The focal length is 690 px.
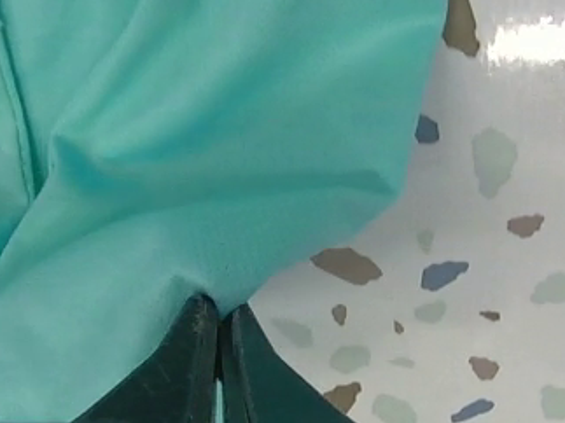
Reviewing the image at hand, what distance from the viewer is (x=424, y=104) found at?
0.198 metres

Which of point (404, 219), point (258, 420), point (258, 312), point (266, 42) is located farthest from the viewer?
point (258, 312)

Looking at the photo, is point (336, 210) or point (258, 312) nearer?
point (336, 210)

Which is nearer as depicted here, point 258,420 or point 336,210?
point 258,420

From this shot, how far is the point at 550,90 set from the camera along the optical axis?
191mm

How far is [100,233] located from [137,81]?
0.046 meters

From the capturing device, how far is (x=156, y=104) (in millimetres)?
194

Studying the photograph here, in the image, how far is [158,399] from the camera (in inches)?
3.43

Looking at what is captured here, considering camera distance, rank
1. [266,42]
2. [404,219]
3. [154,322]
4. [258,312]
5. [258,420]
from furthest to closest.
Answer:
[258,312] → [404,219] → [266,42] → [154,322] → [258,420]

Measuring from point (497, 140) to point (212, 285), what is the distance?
95mm

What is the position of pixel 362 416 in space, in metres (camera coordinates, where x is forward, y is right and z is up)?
(0.256, 0.030, -0.076)

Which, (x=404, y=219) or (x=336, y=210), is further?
(x=404, y=219)

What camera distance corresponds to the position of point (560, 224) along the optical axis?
20.8 cm

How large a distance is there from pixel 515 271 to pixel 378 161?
2.33 inches

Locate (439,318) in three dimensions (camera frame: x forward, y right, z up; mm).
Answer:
(230, 51, -35)

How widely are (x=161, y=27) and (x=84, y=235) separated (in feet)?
0.200

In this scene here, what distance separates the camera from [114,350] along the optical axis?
0.535ft

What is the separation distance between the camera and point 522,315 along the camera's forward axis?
224 millimetres

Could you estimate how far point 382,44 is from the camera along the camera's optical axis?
185 mm

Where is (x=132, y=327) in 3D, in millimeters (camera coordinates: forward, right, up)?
(162, -36, -28)

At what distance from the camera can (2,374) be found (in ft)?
0.577

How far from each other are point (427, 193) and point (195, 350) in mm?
120

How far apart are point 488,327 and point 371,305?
1.50 inches
